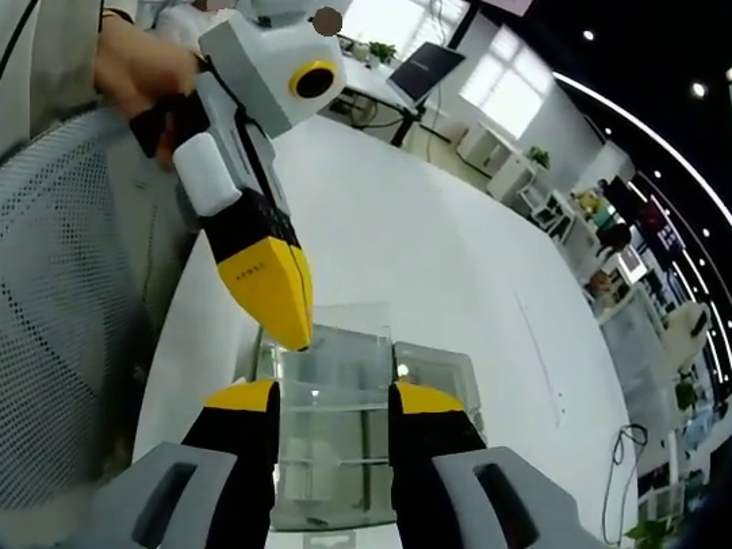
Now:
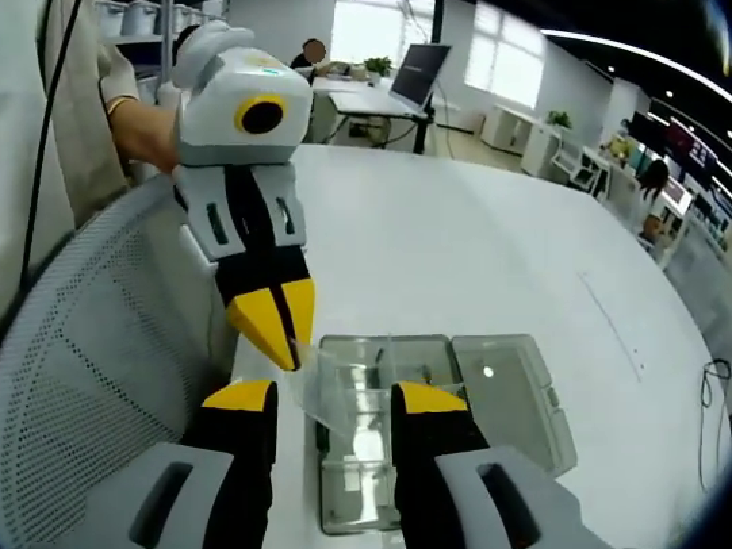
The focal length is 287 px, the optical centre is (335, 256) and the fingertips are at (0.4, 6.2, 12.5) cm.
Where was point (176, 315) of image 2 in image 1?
[115, 258]
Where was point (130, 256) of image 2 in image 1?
[80, 181]
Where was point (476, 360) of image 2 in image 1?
[413, 369]
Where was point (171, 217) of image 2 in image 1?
[130, 148]
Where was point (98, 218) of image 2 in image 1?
[56, 130]
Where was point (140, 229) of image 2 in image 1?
[98, 152]
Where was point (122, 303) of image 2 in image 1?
[58, 235]
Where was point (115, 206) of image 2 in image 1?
[79, 120]
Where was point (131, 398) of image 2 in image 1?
[52, 347]
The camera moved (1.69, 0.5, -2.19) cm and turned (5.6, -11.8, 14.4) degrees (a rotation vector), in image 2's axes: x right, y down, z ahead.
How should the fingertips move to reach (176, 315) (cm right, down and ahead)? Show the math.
Match in image 1: (115, 258)
Lens distortion: too large to triangulate
Depth by eye ≈ 25.4 cm
Right of the camera ≈ -16.1 cm
Down from the camera ≈ 6.0 cm
Offset = (right, down, depth) − fingertips = (-16.1, 6.0, 25.4) − (0.4, 6.2, 12.5) = (-16.5, -0.2, 12.9) cm
If I closed now, would that point be between the fingertips? no
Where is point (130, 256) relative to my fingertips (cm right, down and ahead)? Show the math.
Match in image 1: (80, 181)
Lens distortion: too large to triangulate
Depth by eye ≈ 20.2 cm
Right of the camera ≈ -17.7 cm
Down from the camera ≈ 0.0 cm
Offset = (right, down, depth) − fingertips = (-17.7, 0.0, 20.2) − (0.4, 6.2, 12.5) = (-18.1, -6.2, 7.7) cm
If I closed now, would that point be between the fingertips? no
